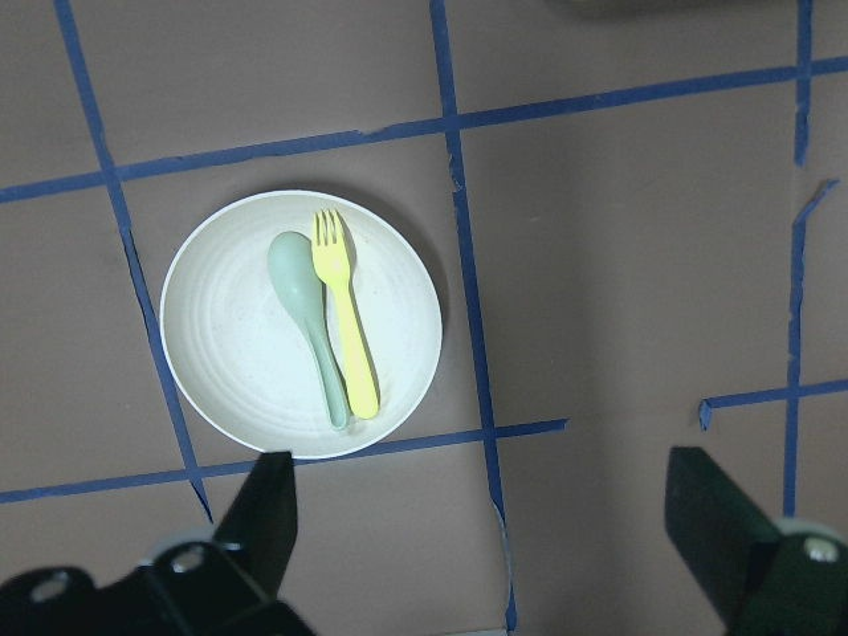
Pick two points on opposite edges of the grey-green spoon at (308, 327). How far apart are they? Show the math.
Real size ≈ 15.0 cm
Opposite edges: (283, 234), (335, 428)
Apparent size = √((335 - 283)² + (428 - 234)²) = 201 px
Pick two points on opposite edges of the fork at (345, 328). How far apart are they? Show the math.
Real size ≈ 15.4 cm
Opposite edges: (321, 211), (364, 417)
Apparent size = √((364 - 321)² + (417 - 211)²) = 210 px
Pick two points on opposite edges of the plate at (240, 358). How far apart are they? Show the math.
Real size ≈ 19.7 cm
Opposite edges: (162, 299), (439, 348)
Apparent size = √((439 - 162)² + (348 - 299)²) = 281 px
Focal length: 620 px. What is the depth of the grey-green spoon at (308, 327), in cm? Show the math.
Depth = focal length · real size / apparent size = 620 · 15.0 / 201 = 46.3 cm
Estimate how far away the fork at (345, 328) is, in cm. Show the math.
Depth = focal length · real size / apparent size = 620 · 15.4 / 210 = 45.5 cm
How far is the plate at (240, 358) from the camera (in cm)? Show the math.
Depth = focal length · real size / apparent size = 620 · 19.7 / 281 = 43.5 cm
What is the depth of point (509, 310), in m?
0.46
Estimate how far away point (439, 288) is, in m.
0.46
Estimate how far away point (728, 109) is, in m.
0.42
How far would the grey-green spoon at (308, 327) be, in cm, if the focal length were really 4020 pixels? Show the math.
Depth = focal length · real size / apparent size = 4020 · 15.0 / 201 = 300.0 cm
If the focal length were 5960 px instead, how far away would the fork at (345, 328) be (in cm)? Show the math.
Depth = focal length · real size / apparent size = 5960 · 15.4 / 210 = 437.1 cm
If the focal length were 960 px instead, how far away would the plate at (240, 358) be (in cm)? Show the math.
Depth = focal length · real size / apparent size = 960 · 19.7 / 281 = 67.3 cm
